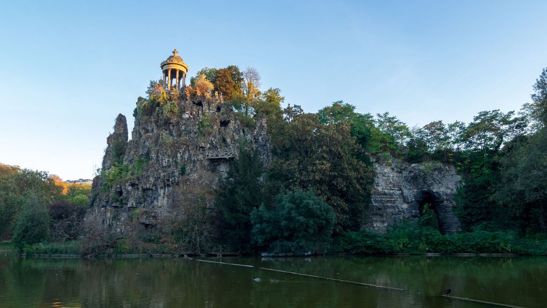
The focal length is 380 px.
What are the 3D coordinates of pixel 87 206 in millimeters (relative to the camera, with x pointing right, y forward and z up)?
(-20671, 41906, -5842)

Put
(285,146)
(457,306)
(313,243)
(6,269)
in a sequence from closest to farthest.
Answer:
1. (457,306)
2. (6,269)
3. (313,243)
4. (285,146)

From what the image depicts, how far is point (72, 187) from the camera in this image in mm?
74750

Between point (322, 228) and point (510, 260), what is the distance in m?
11.3

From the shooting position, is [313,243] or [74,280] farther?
[313,243]

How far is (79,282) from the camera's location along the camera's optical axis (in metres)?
14.4

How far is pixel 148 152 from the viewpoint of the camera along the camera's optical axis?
38438 mm

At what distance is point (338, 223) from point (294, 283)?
15604 millimetres

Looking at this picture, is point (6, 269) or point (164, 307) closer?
point (164, 307)

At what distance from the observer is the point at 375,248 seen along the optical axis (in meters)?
27.2

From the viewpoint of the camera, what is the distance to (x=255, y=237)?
25.9 metres

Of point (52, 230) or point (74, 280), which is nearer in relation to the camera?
point (74, 280)

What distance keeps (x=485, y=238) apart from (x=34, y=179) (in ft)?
183

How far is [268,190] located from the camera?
2880 centimetres

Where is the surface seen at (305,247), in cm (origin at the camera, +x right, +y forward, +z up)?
(216, 2561, -633)

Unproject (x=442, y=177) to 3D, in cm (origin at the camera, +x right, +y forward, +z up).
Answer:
(1462, 3262, -201)

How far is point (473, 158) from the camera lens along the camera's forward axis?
32219 mm

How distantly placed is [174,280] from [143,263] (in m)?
8.79

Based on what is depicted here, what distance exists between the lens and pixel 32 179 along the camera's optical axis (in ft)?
175

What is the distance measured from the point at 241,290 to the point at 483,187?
85.8 feet

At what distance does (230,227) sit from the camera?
1104 inches

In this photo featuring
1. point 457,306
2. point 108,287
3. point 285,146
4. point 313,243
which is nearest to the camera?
point 457,306

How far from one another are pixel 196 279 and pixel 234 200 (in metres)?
13.1
